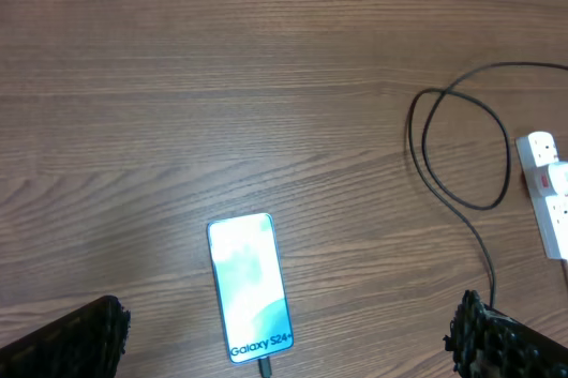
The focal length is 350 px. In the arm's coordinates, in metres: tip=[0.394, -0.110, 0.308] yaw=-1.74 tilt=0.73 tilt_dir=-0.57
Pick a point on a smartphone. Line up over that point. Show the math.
Smartphone: pixel (244, 256)
Spot straight below the gripper: (199, 276)
Offset right in the image ~ 0.049 m
Offset up in the image ~ 0.024 m
Image right, in the arm's axes = (cos(yaw), sin(yaw)) = (cos(-1.74), sin(-1.74)) = (-0.168, -0.986)
Image up, in the arm's axes = (-sin(yaw), cos(yaw)) = (0.986, -0.168)
Move = offset right * image right + offset up * image up = 0.049 * (-0.168, -0.986) + 0.024 * (0.986, -0.168) = (0.015, -0.052) m
Goal = tip + move = (0.394, -0.110) + (0.015, -0.052) = (0.409, -0.162) m
Length of the move = sqrt(0.015**2 + (-0.052)**2) = 0.054 m
Lined up before moving (within 0.02 m)? 0.054 >= 0.02, so no
